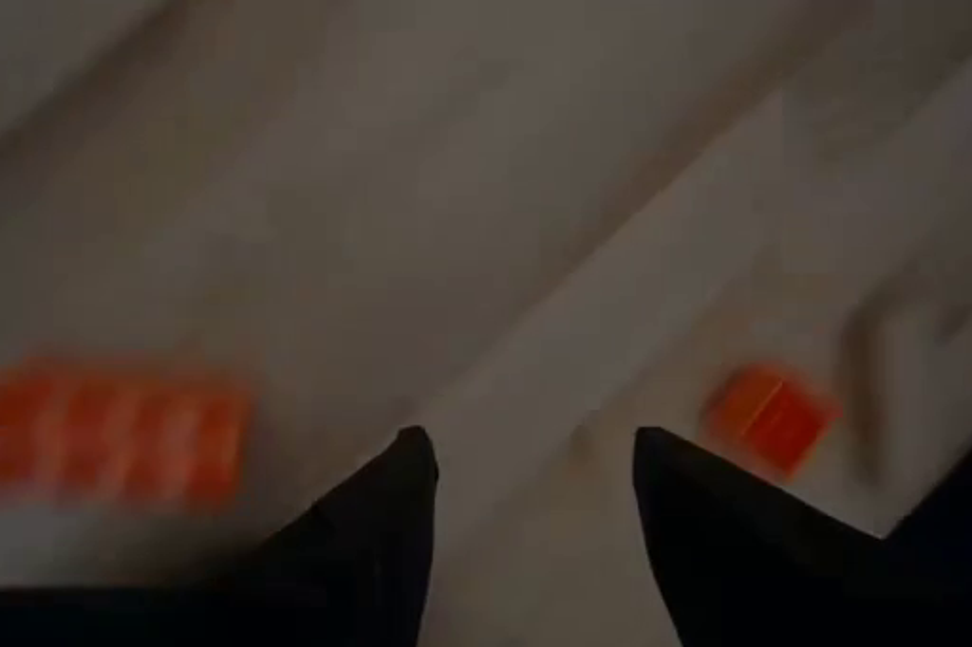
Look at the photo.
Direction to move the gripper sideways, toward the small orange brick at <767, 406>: right.
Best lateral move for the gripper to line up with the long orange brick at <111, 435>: left.
